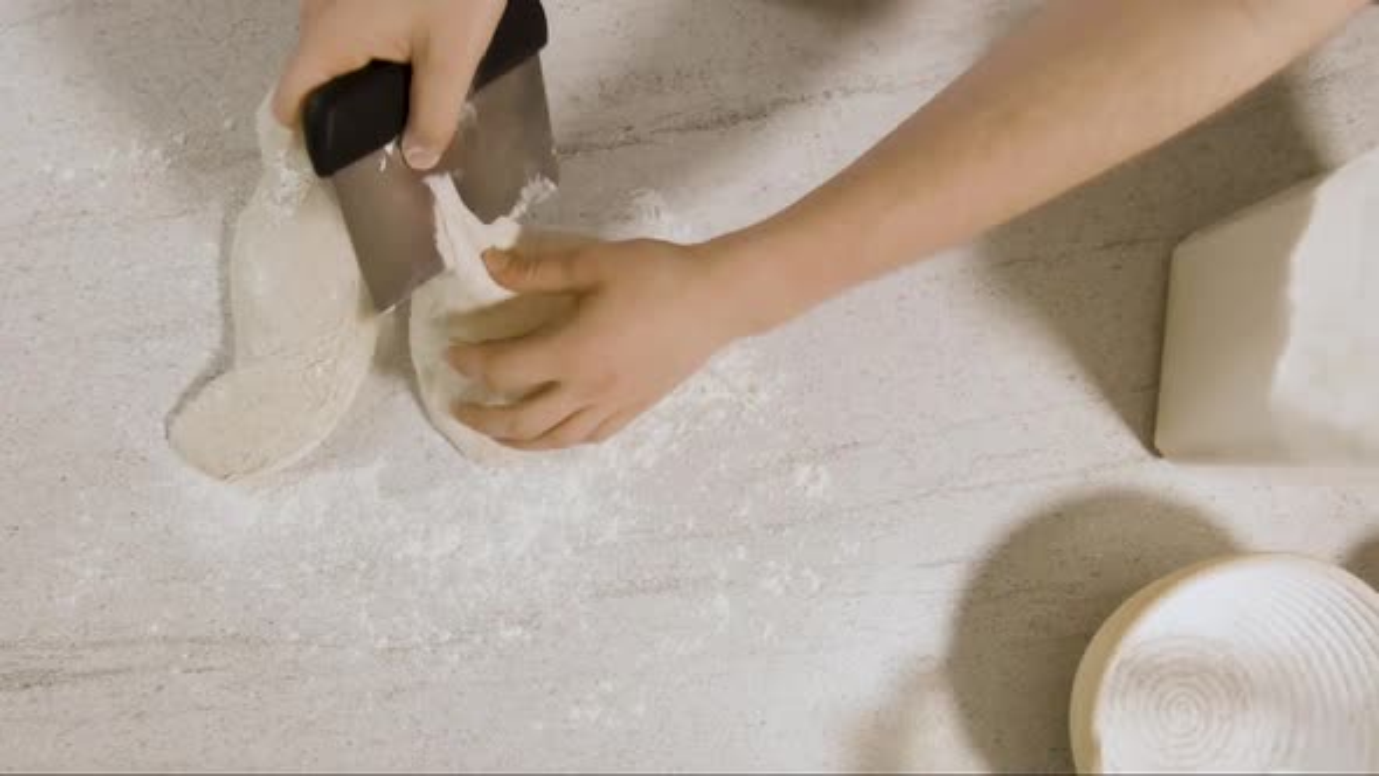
Sanity check: how long is the metal scraper blade really?
Options: 0.143 meters | 0.072 meters
=> 0.143 meters
Width of the dough at (281, 323) please.
Options: 0.159 meters | 0.089 meters
=> 0.089 meters
Along the viewing direction, how far away is the metal scraper blade?
Options: 4.298 meters | 1.127 meters | 2.201 meters
=> 1.127 meters
Report the point-to-point distance between the metal scraper blade at (473, 169) and the dough at (281, 323).
Options: 0.355 meters | 0.171 meters | 0.739 meters
=> 0.171 meters
